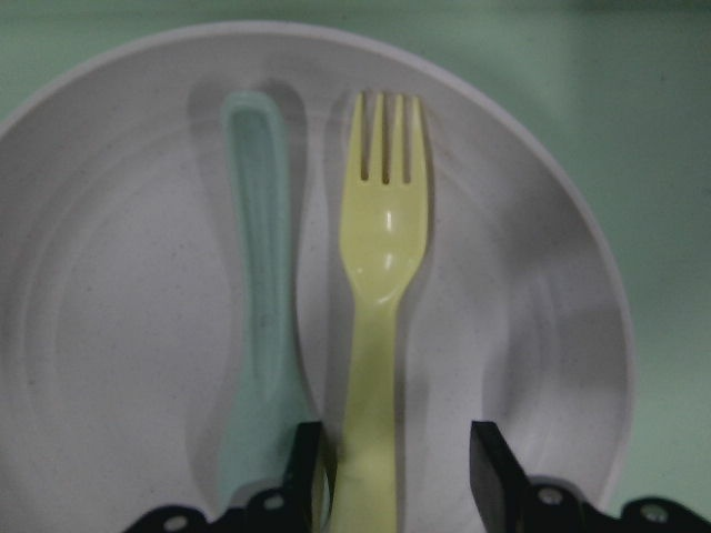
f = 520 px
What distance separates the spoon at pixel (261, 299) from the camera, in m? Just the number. 0.155
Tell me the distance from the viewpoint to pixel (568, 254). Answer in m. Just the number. 0.140
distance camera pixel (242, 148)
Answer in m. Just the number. 0.145
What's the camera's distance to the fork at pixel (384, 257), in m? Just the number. 0.147
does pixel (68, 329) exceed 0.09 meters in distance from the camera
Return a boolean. true
